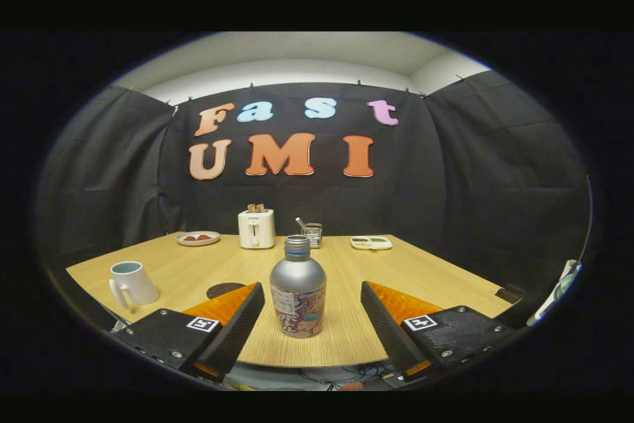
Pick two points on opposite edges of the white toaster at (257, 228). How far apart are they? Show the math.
Physical size ≈ 14.1 cm
Endpoints: (238, 230), (274, 228)
Apparent size = sqrt((274 - 238)^2 + (230 - 228)^2) = 36 px
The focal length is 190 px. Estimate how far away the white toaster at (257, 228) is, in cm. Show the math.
Depth = focal length * physical size / apparent size = 190 * 14.1 / 36 = 74.4 cm
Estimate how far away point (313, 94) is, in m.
0.92
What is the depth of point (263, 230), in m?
0.70
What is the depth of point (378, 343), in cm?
19.0
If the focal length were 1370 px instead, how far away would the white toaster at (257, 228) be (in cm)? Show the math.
Depth = focal length * physical size / apparent size = 1370 * 14.1 / 36 = 536.6 cm
